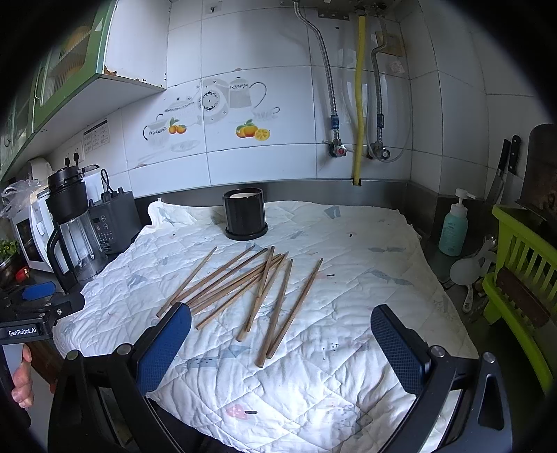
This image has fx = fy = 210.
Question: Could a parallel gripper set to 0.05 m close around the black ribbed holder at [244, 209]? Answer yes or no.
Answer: no

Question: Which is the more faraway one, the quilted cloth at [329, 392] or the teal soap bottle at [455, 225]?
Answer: In terms of distance to the camera, between the quilted cloth at [329, 392] and the teal soap bottle at [455, 225] the larger belongs to the teal soap bottle.

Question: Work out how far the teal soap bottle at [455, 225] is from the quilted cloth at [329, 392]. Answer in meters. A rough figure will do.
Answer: Between the teal soap bottle at [455, 225] and the quilted cloth at [329, 392], the distance is 0.46 m.

